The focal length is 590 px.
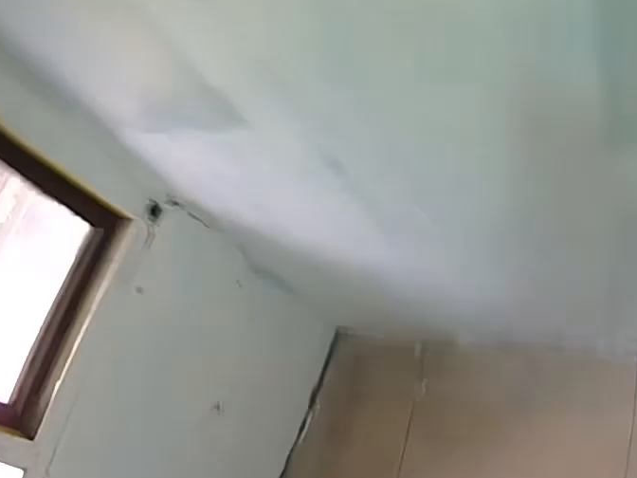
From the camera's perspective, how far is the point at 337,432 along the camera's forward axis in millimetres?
1634

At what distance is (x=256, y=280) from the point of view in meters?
1.440

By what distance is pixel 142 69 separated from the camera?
0.819 meters

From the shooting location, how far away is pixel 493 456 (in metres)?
1.462

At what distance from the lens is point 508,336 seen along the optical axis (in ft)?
4.630

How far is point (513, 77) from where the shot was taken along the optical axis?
64.4 centimetres

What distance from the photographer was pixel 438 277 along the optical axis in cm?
125.3

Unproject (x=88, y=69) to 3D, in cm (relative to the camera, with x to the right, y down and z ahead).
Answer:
(-36.5, -27.2, 85.4)

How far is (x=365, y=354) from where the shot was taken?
171.7cm

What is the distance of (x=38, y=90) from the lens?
3.021ft

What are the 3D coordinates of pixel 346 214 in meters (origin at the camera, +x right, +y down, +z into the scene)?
(0.053, -0.047, 1.111)

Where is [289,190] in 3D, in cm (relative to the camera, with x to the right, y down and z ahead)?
(-5.3, -9.0, 107.3)
